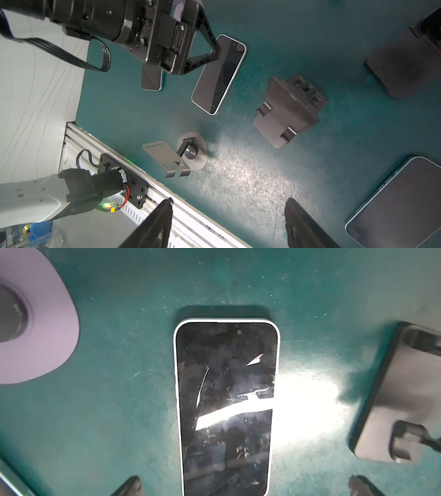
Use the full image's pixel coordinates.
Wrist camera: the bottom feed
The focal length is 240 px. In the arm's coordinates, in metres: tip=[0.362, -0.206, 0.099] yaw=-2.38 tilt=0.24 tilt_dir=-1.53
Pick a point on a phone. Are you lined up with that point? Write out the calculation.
Phone: pixel (226, 413)
Going straight down, the gripper lands at: (223, 391)
Error right in the image ≈ 0.002 m
Error up in the image ≈ -0.017 m
Image right, in the arm's axes = (cos(yaw), sin(yaw)) = (cos(-2.38), sin(-2.38)) = (-0.724, -0.690)
Image up, in the arm's axes = (-sin(yaw), cos(yaw)) = (0.690, -0.724)
Move = error right · image right + error up · image up = 0.002 · (-0.724, -0.690) + (-0.017) · (0.690, -0.724) = (-0.013, 0.011) m
Target = tip + move = (0.362, -0.206) + (-0.013, 0.011) = (0.349, -0.195) m
Distance to move = √((-0.013)² + 0.011²) = 0.017 m
Lined up (within 0.02 m)? 0.017 < 0.02, so yes
